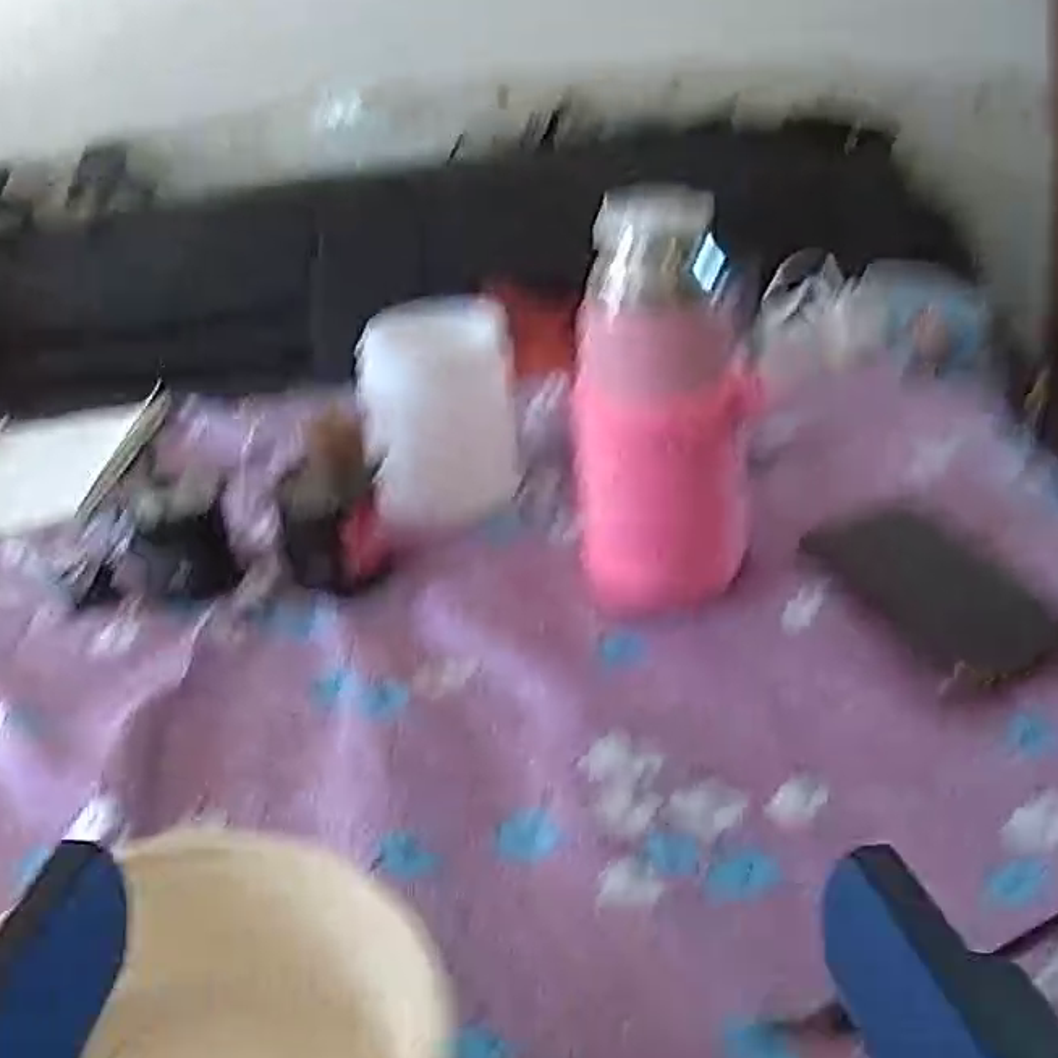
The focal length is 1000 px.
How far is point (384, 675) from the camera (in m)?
0.433
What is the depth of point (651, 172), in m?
1.467
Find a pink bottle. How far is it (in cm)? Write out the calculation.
Pixel: (664, 392)
Edges: (571, 401), (749, 401)
Apparent size = 749 - 571 = 178 px
True size: about 8.1 cm
Depth = focal length * true size / apparent size = 1000 * 8.1 / 178 = 45.5 cm
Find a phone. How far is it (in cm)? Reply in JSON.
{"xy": [924, 581], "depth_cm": 43.4}
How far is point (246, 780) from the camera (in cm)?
38.4
